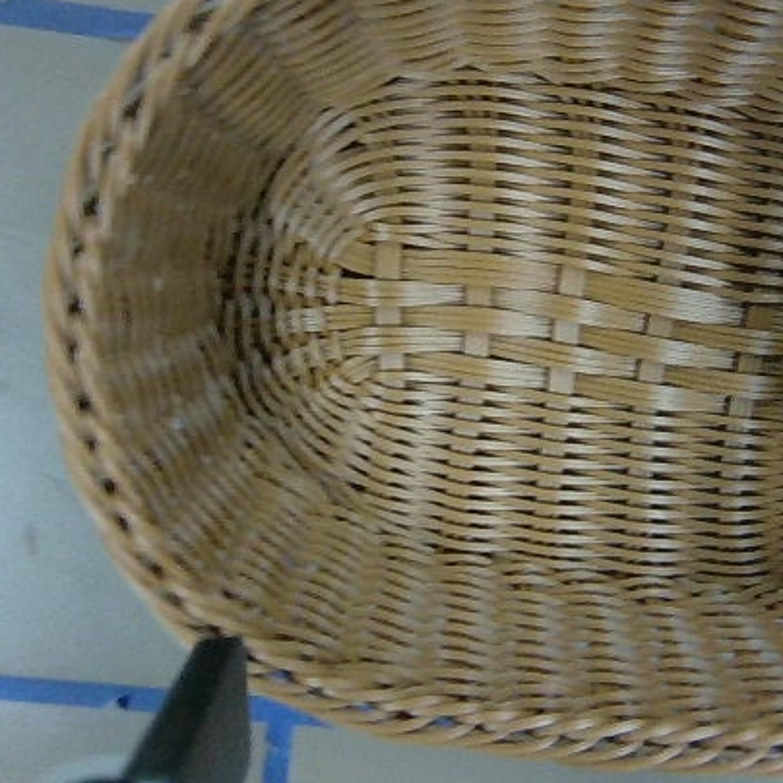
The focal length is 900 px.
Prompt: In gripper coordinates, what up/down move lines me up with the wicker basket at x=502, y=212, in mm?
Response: up: 84 millimeters

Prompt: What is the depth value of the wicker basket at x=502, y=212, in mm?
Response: around 301 millimeters

